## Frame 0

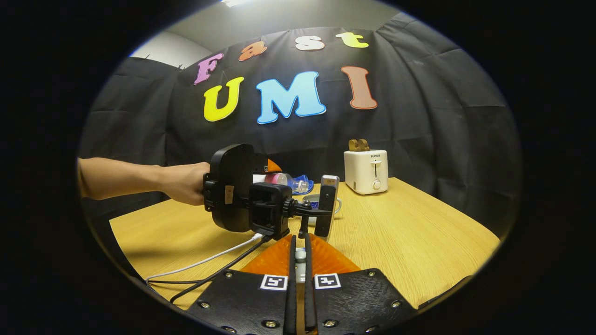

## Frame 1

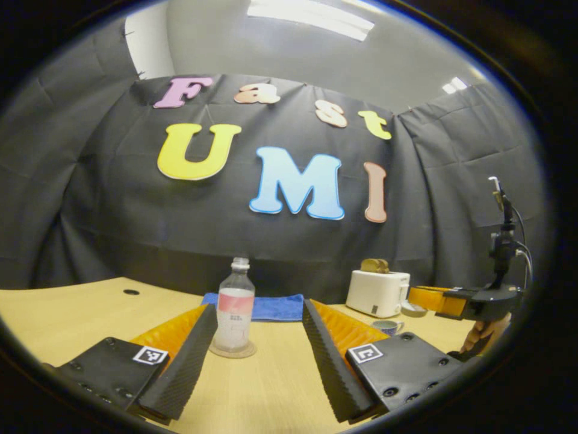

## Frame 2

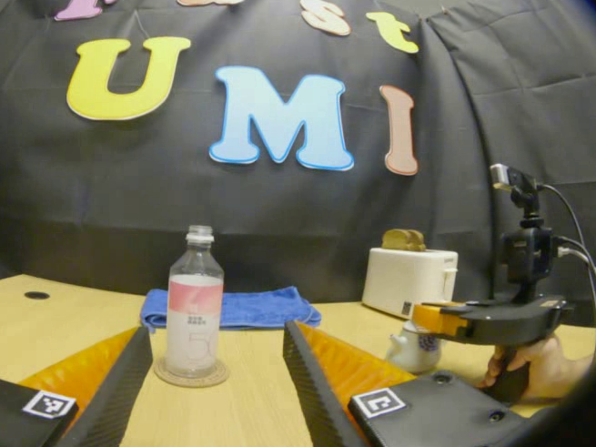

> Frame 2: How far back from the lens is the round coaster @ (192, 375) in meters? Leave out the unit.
0.290
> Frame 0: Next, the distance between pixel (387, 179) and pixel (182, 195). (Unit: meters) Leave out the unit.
0.562
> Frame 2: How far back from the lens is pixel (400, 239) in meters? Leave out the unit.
0.668
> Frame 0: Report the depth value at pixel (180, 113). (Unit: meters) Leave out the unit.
0.718
